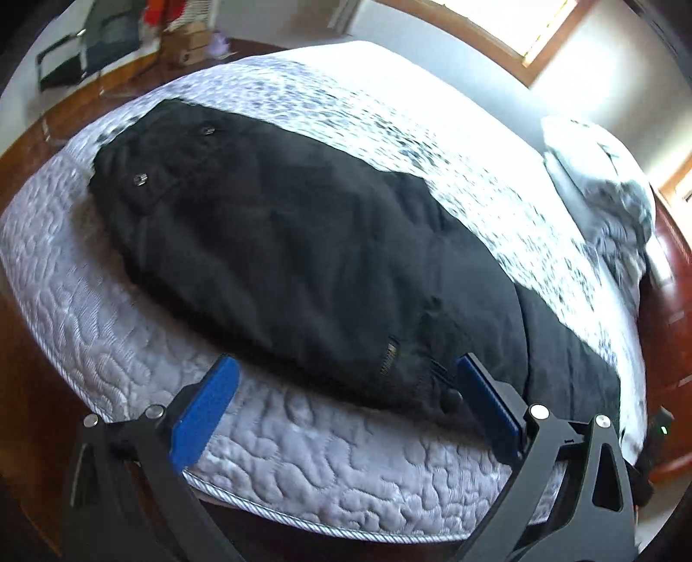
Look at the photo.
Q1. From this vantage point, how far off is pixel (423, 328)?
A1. 7.7 inches.

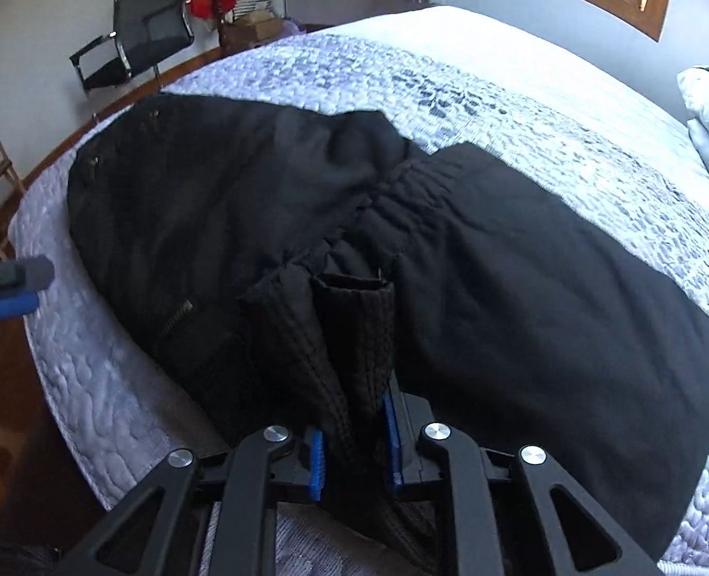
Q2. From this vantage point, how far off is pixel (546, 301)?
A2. 4.9 inches.

